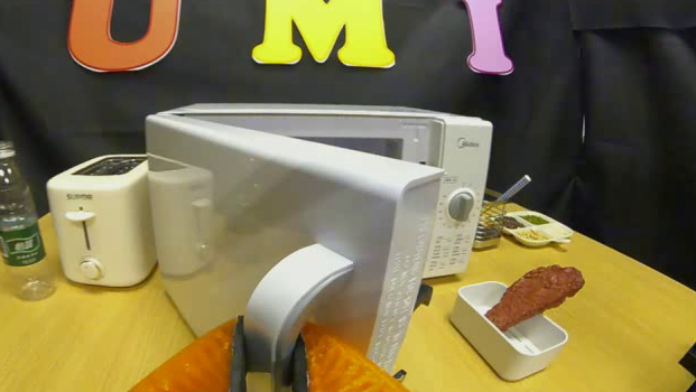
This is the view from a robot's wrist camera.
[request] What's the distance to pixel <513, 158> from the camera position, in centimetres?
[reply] 93.4 cm
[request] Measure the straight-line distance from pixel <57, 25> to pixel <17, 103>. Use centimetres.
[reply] 22.2 cm
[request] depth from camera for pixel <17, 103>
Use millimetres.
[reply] 497 mm
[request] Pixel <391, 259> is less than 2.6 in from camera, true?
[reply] No
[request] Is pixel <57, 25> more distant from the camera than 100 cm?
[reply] No
